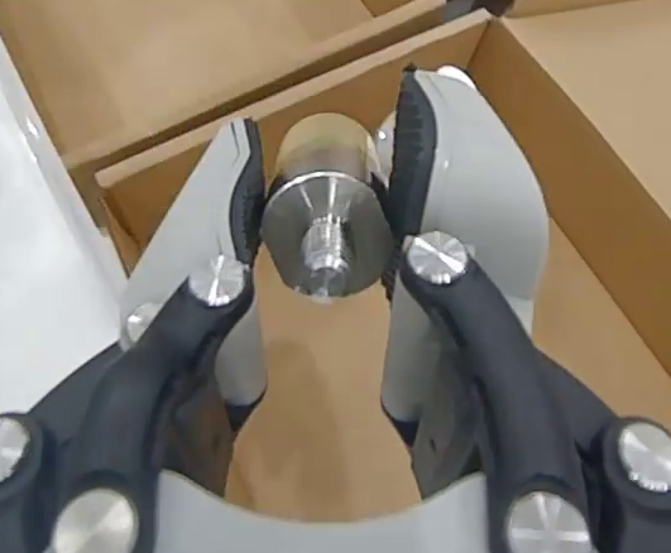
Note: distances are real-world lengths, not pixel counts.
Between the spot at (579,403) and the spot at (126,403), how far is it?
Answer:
roughly 5.7 centimeters
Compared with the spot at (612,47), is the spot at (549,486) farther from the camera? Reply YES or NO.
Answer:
NO
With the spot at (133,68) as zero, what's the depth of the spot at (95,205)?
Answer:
roughly -7.3 centimeters
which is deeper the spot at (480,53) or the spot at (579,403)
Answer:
the spot at (480,53)
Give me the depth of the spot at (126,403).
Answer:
roughly 7.7 centimeters
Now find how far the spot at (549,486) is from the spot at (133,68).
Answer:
roughly 33.6 centimeters
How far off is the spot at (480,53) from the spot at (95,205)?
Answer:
roughly 21.1 centimeters
